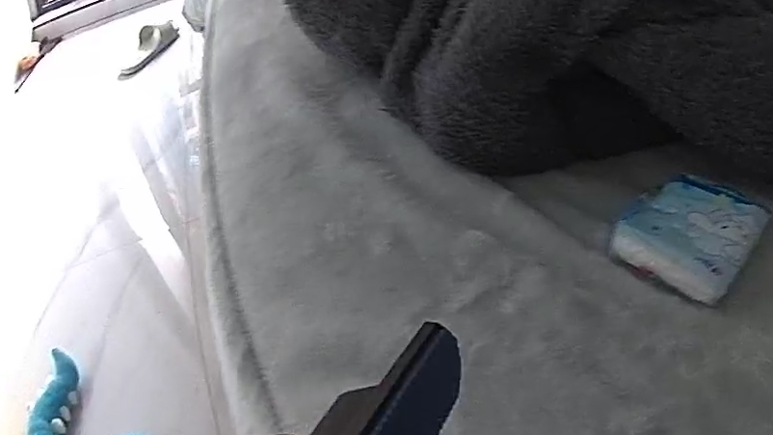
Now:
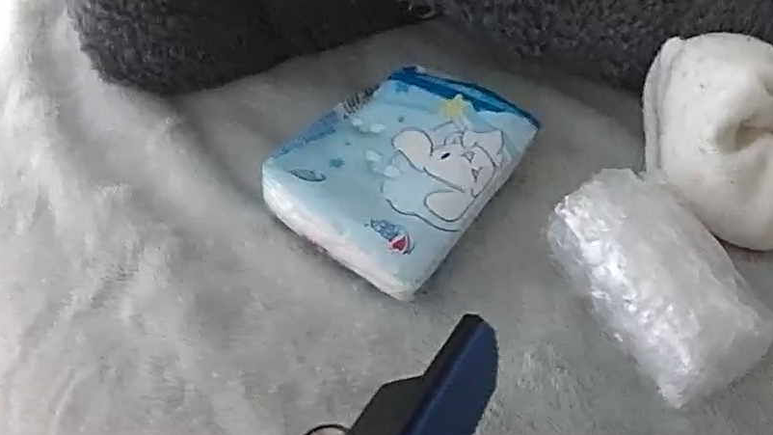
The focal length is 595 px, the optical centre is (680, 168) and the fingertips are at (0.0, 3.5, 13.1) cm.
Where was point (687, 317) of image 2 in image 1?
out of view
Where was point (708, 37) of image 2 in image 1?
out of view
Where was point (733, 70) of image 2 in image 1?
out of view
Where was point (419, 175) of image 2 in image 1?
[712, 236]
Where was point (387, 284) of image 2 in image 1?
[703, 293]
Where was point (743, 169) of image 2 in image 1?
out of view
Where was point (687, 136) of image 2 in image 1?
out of view
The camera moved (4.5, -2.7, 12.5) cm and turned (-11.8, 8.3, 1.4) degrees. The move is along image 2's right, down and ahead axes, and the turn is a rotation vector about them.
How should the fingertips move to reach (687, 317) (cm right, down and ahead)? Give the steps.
Same point in image 1: out of view, so can't triangulate
Depth ~ 13.6 cm
Right of the camera = (x - centre x) * depth / focal length = (687 - 680) * 13.6 / 595 = 0.2 cm
Down from the camera = (y - centre y) * depth / focal length = (317 - 168) * 13.6 / 595 = 3.4 cm
From the fingertips = (right, down, depth) - fingertips = (0.2, 3.4, 13.6) - (0.0, 3.5, 13.1) = (0.2, -0.1, 0.5) cm
Between the fingers? maybe
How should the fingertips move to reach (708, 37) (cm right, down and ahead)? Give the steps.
Same point in image 1: out of view, so can't triangulate
Depth ~ 18.3 cm
Right of the camera = (x - centre x) * depth / focal length = (708 - 680) * 18.3 / 595 = 0.9 cm
Down from the camera = (y - centre y) * depth / focal length = (37 - 168) * 18.3 / 595 = -4.0 cm
From the fingertips = (right, down, depth) - fingertips = (0.9, -4.0, 18.3) - (0.0, 3.5, 13.1) = (0.9, -7.5, 5.2) cm
Between the fingers? no
